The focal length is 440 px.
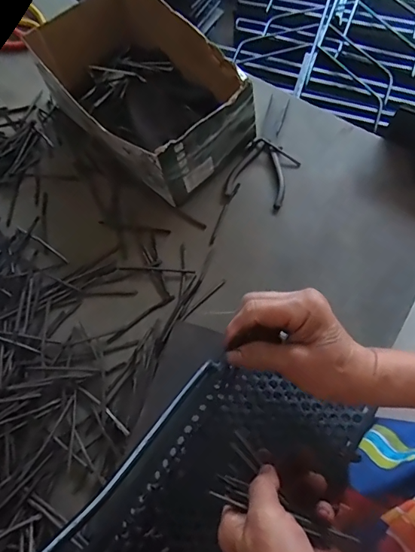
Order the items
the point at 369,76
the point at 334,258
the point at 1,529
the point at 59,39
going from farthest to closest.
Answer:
1. the point at 369,76
2. the point at 59,39
3. the point at 334,258
4. the point at 1,529

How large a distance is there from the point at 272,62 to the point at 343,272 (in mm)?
939

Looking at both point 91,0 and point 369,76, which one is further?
point 369,76

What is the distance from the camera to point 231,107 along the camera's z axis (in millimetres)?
529

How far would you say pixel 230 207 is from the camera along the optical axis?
1.959ft

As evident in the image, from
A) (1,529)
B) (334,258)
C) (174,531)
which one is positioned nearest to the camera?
(174,531)

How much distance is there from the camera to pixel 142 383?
50.7 cm

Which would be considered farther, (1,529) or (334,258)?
(334,258)

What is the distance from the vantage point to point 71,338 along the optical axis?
20.92 inches

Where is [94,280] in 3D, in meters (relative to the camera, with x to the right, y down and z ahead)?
(-0.145, 0.006, 0.566)

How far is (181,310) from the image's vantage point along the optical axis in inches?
21.33

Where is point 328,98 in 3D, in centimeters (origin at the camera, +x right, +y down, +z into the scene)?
(33.5, -49.3, 122.2)

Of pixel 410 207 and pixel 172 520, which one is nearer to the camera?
pixel 172 520

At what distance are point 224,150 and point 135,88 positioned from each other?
18.8 centimetres

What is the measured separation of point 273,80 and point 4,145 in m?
0.860

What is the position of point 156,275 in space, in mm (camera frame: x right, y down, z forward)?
(-65, -1, 561)

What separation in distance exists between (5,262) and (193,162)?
278 millimetres

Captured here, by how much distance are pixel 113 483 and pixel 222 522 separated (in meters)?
0.089

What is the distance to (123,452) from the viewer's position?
0.475m

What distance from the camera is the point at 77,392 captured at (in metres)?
0.508

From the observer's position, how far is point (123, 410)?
495mm

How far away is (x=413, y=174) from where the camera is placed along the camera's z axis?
2.009 feet

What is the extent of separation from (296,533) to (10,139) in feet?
2.110
